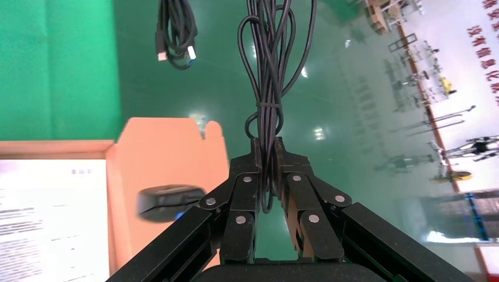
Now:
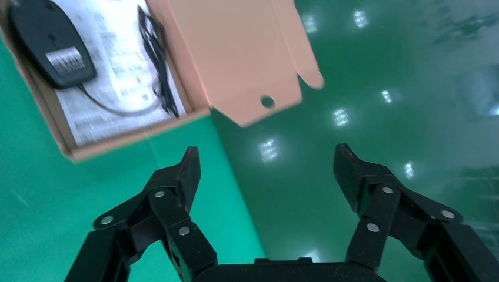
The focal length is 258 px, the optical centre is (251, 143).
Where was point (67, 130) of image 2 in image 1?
out of view
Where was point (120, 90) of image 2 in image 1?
[51, 260]
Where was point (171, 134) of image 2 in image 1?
out of view
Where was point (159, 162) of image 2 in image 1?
out of view
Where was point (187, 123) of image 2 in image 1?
out of view
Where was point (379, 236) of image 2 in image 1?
on the gripper
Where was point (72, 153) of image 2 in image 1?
out of view
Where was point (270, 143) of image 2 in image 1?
out of view
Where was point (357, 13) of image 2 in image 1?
hidden
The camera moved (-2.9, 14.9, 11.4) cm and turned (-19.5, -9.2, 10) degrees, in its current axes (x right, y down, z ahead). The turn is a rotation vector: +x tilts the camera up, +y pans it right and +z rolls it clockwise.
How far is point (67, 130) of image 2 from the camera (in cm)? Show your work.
Match in image 1: out of view, so can't triangulate
Depth ~ 31.5 cm
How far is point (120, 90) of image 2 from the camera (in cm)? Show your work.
Match in image 1: (51, 260)
Lens distortion: small
Corrected for the turn = (51, 260) rotated by (19.5, 9.2, -10) degrees = (137, 183)
Parallax in y = 183 - 90 = 93 px
Pixels from centre = 183 - 143 = 40 px
Depth = (focal length * move down - pixels from centre * move ahead) / parallax = (258 * 14.9 - 40 * 11.4) / 93 = (3844.2 - 456) / 93 = 3388.2 / 93 = 36.4 cm
